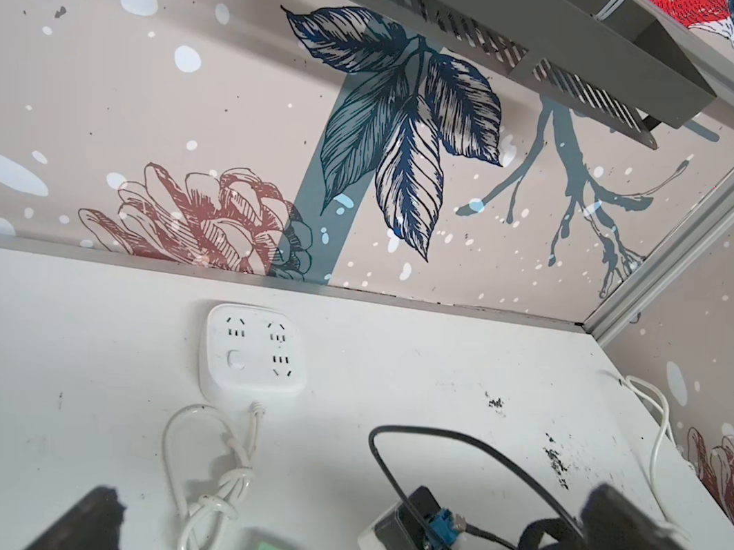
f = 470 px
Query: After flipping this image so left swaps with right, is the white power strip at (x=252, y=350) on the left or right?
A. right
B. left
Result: A. right
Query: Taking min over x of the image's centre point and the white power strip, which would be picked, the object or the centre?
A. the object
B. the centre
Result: A. the object
